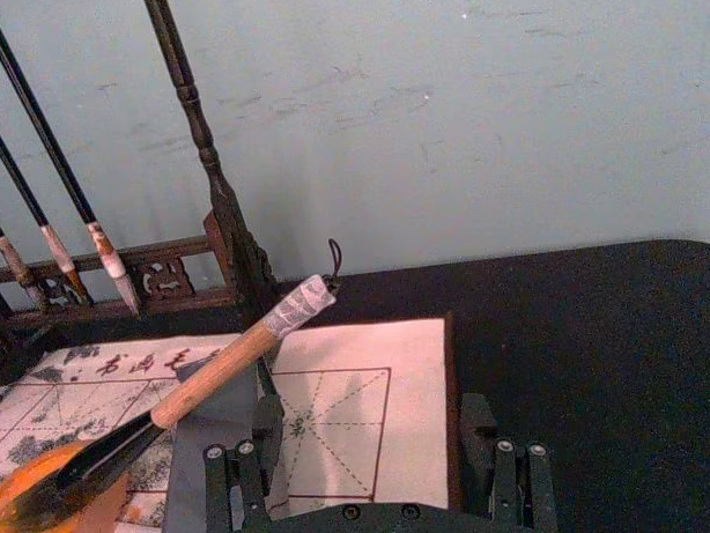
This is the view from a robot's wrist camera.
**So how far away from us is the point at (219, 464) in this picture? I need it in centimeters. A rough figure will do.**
13 centimeters

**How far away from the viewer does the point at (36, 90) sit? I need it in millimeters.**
414 millimeters

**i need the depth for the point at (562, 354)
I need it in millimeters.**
300 millimeters

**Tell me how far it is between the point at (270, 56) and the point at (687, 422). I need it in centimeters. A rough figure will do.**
38 centimeters

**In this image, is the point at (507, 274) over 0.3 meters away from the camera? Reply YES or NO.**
YES

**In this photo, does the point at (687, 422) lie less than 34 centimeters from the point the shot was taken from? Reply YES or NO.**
YES

